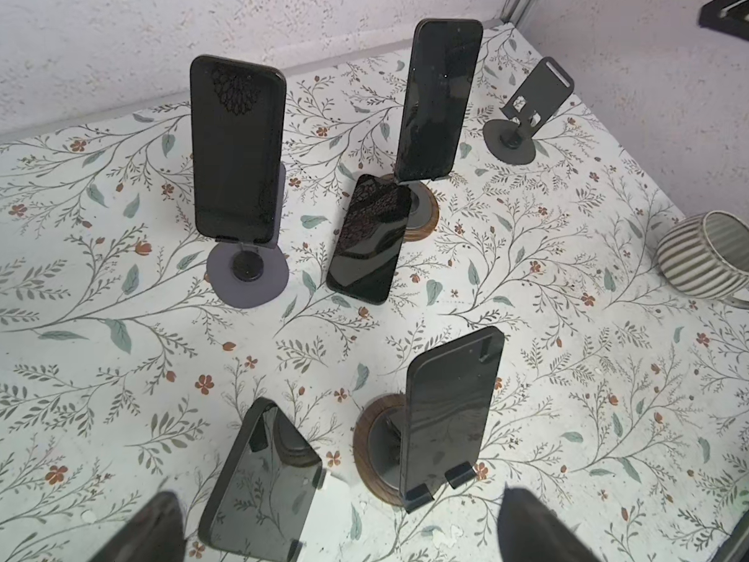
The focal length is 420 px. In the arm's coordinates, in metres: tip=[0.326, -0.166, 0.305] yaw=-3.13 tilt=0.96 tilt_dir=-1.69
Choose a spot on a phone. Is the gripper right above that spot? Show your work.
Phone: at (446, 42)
Where the gripper would land: (285, 514)
Error right in the picture ~ 0.122 m
Error up in the picture ~ 0.358 m
Picture right, in the arm's axes = (cos(yaw), sin(yaw)) = (cos(-3.13), sin(-3.13)) = (-1.000, -0.012)
Picture up, in the arm's axes = (-sin(yaw), cos(yaw)) = (0.012, -1.000)
Move = error right * picture right + error up * picture up = 0.122 * (-1.000, -0.012) + 0.358 * (0.012, -1.000) = (-0.118, -0.359) m
Goal = tip + move = (0.326, -0.166) + (-0.118, -0.359) = (0.208, -0.525) m
Length of the move = sqrt((-0.118)**2 + (-0.359)**2) = 0.378 m
Lined up (within 0.02 m)? 0.378 >= 0.02, so no
